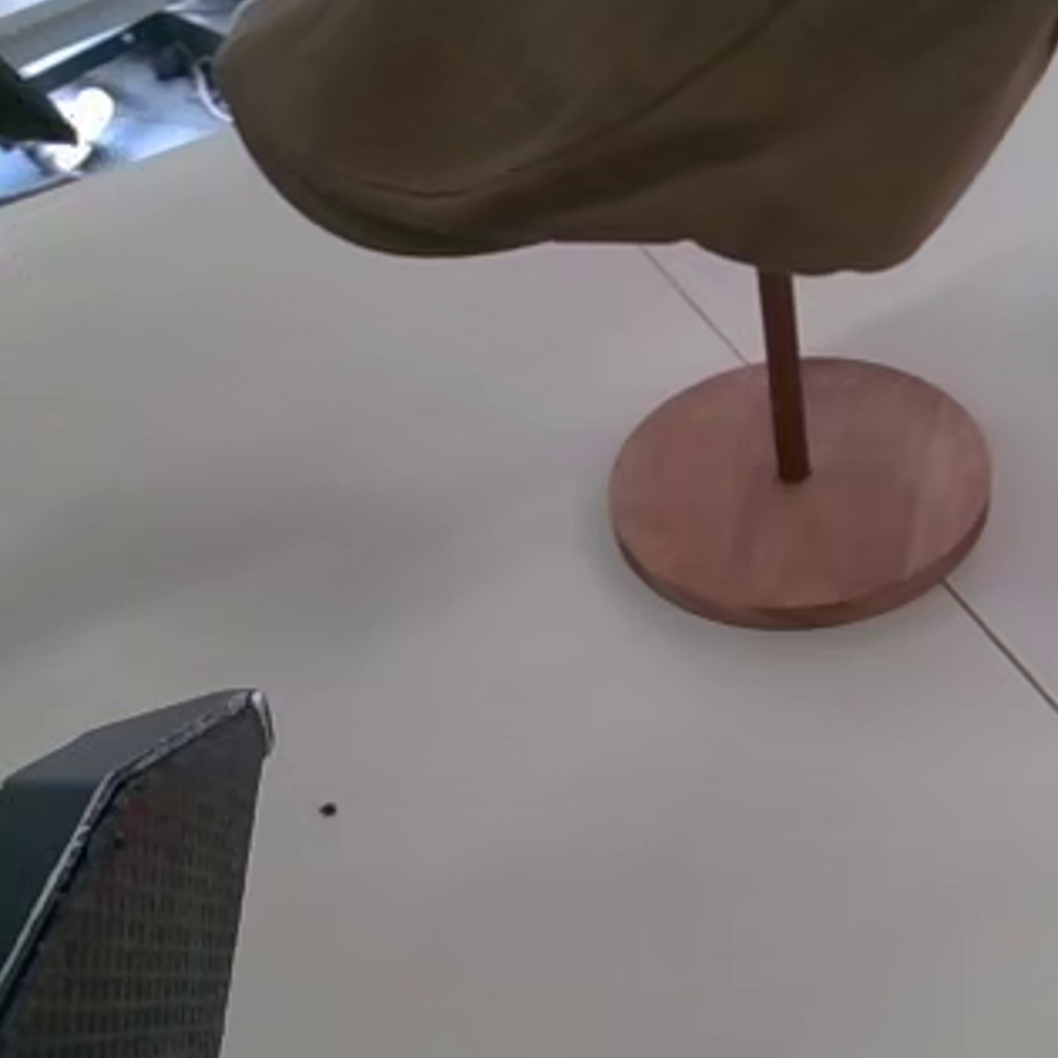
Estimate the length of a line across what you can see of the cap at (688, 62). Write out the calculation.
Actual size ~ 21.3 cm
Edges: (219, 62), (1046, 62)
Size in the image = 1046 - 219 = 827 px
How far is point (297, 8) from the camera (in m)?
0.34
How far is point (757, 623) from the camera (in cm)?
46.2
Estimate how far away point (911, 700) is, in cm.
43.3
